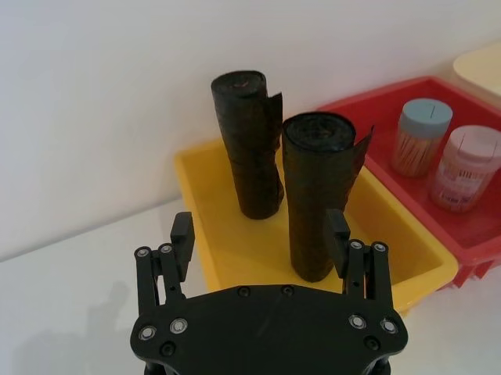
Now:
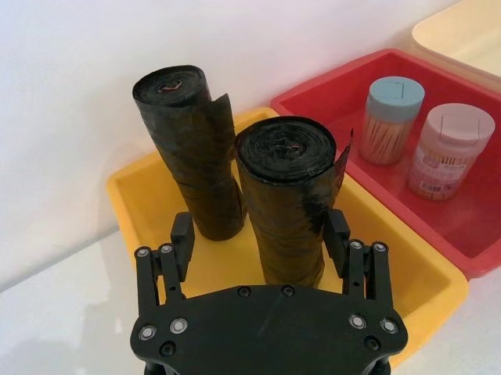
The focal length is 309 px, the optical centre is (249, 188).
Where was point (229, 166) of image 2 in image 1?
[274, 154]
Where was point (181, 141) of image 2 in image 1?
[241, 126]
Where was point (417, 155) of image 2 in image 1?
[439, 168]
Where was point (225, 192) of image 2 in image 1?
[267, 175]
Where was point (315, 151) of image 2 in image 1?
[340, 135]
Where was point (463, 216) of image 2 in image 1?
[477, 228]
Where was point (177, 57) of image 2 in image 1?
[244, 65]
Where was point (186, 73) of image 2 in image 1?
[252, 76]
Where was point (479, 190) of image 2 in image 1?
[498, 208]
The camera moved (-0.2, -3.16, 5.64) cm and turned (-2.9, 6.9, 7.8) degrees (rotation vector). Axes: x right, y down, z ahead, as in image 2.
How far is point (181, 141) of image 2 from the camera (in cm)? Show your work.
Same point in image 1: (241, 126)
Lens distortion: small
Without the rotation = (241, 126) rotated by (2.9, -6.9, -7.8) degrees = (194, 113)
Parallax in y = 113 - 141 = -28 px
Pixels from centre = 113 - 188 = -75 px
Depth = (focal length × move down - pixels from centre × move ahead) / parallax = (309 × (-3.16) - (-75) × 5.64) / (-28) = (-976.44 - (-423)) / (-28) = -553.44 / (-28) = 19.8 cm
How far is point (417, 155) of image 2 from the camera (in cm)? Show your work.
Same point in image 1: (439, 168)
Lens distortion: small
Without the rotation = (439, 168) rotated by (2.9, -6.9, -7.8) degrees = (387, 132)
Parallax in x = 387 - 417 = -30 px
Pixels from centre = 387 - 249 = 138 px
Depth = (focal length × move right - pixels from centre × move ahead) / parallax = (309 × (-0.2) - 138 × 5.64) / (-30) = (-61.8 - 778.32) / (-30) = -840.12 / (-30) = 28.0 cm
